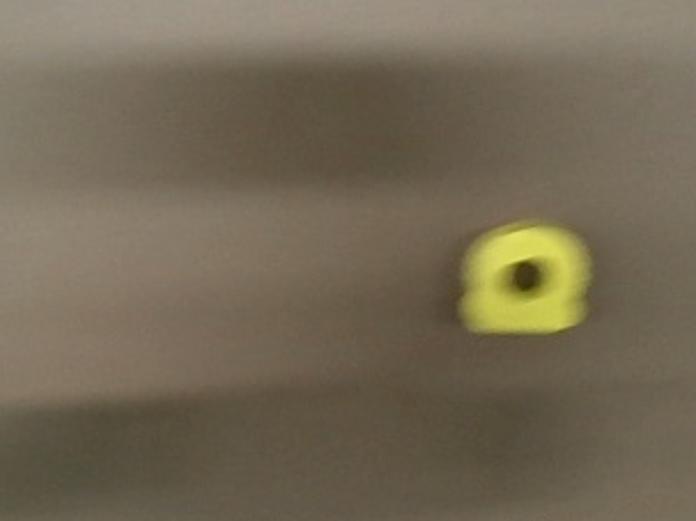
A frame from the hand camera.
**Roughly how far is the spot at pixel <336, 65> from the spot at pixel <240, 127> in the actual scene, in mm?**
About 25 millimetres.

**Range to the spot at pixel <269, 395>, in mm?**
Depth: 217 millimetres.

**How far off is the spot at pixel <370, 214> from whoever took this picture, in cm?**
I'd say 20.5 centimetres.

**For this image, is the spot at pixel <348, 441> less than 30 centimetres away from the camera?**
Yes

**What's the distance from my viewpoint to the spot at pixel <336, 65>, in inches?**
Close to 7.6 inches.

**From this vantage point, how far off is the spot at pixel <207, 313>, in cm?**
About 20.9 centimetres from the camera.

